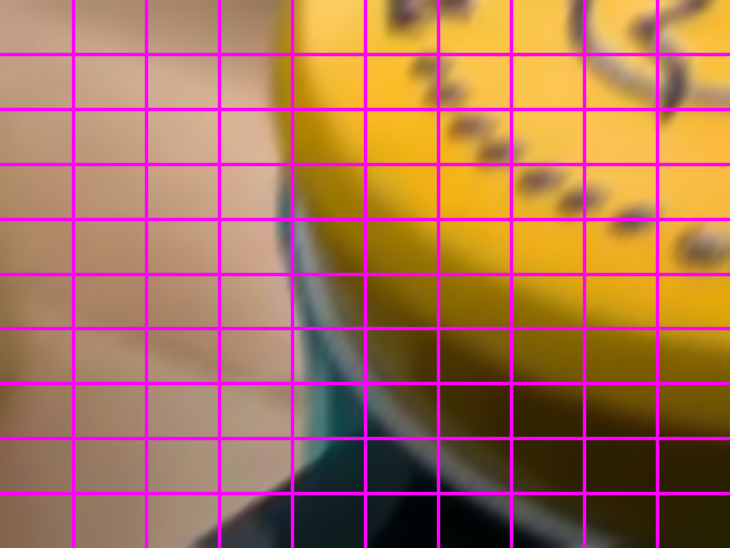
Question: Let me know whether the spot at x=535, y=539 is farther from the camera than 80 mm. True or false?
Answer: false

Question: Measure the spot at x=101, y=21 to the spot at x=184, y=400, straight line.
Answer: approximately 111 mm

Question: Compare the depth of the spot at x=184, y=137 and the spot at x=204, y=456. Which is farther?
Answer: the spot at x=184, y=137

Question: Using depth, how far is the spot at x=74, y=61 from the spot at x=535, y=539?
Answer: approximately 241 mm

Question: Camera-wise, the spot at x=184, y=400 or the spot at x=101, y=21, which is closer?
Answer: the spot at x=184, y=400

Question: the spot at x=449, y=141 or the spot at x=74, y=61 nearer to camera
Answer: the spot at x=449, y=141

